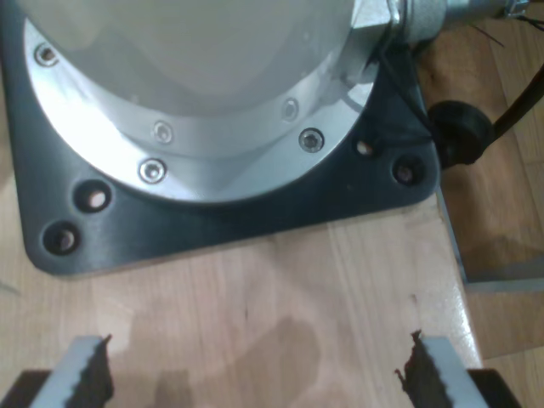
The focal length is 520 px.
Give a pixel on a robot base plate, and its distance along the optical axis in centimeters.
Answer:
(255, 205), 18.0 centimeters

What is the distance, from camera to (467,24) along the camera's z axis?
0.549 feet

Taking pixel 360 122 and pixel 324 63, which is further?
pixel 360 122

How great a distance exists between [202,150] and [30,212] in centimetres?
6.3

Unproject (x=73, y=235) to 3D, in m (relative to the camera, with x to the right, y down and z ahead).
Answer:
(-0.068, 0.010, 0.177)

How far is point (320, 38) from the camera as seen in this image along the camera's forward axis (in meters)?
0.12

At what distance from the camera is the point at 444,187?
93.5cm

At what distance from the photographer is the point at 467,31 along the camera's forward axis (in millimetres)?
1003

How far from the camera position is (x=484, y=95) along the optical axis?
0.99 m

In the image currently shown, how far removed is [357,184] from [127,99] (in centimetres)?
8.6

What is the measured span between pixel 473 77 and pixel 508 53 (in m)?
0.09

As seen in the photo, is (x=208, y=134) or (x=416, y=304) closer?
(x=208, y=134)

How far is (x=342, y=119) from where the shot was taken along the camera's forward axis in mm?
176

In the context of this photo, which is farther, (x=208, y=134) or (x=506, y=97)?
(x=506, y=97)

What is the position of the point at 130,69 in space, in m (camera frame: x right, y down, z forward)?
(-0.031, -0.030, 0.115)

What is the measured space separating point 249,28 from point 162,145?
0.230ft

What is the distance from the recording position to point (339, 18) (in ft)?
0.41

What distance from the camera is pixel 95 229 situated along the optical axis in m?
0.18
